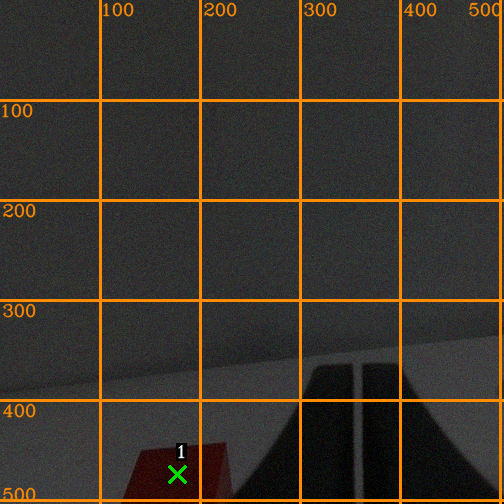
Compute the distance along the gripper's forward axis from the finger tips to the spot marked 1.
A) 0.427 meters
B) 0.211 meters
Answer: B) 0.211 meters
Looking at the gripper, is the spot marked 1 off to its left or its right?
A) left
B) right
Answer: A) left
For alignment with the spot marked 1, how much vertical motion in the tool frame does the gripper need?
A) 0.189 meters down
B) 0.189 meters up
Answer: A) 0.189 meters down
